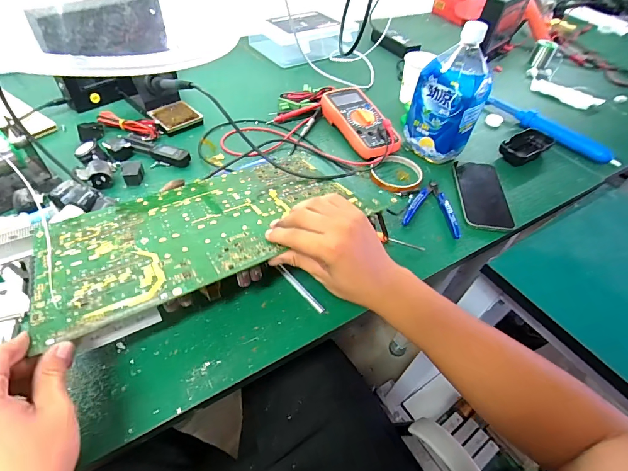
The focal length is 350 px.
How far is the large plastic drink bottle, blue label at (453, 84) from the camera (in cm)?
55.3
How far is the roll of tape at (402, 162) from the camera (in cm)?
55.5
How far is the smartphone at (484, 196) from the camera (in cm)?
54.3
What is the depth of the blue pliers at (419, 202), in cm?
50.9
